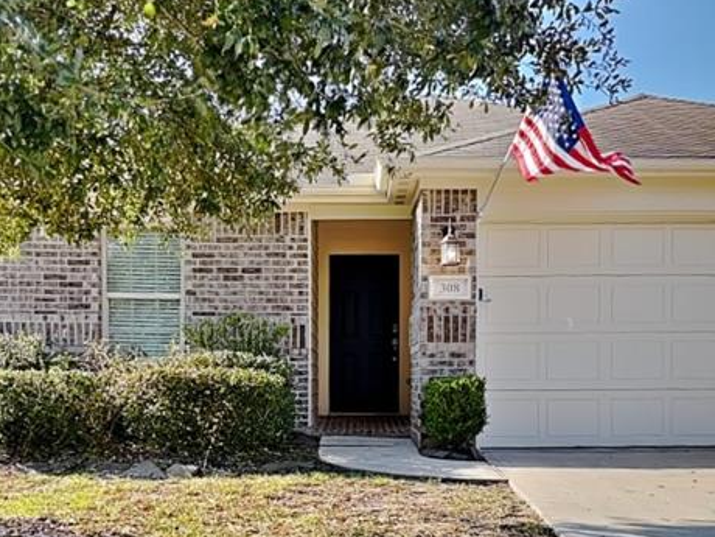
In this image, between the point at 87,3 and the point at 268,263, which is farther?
the point at 268,263

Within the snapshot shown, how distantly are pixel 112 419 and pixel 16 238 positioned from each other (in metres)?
2.50

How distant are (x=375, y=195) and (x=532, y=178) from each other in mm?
3273

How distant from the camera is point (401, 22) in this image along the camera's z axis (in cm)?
379

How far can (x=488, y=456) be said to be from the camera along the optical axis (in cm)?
847

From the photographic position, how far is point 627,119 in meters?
10.2

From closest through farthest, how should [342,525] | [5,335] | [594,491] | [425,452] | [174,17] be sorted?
[174,17]
[342,525]
[594,491]
[425,452]
[5,335]

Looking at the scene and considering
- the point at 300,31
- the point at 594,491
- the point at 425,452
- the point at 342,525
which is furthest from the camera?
the point at 425,452

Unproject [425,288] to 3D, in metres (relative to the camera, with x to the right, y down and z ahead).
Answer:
(0.72, 0.22, 8.80)

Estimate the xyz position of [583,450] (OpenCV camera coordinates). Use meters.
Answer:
(2.42, 1.95, 8.79)

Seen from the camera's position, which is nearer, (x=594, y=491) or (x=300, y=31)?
(x=300, y=31)

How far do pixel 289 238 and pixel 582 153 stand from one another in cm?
439

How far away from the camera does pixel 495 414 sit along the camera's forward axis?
8.91 meters

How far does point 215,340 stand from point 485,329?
3276 millimetres

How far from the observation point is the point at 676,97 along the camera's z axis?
11313mm

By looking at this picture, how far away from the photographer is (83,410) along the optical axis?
26.1 feet

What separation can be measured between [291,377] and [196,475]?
2481mm

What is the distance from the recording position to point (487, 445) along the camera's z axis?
891 cm

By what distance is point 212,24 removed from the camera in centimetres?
344

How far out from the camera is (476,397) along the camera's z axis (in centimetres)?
836

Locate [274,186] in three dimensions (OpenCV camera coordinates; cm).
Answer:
(-62, -61, 623)

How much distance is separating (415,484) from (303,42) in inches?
183

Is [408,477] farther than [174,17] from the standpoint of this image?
Yes
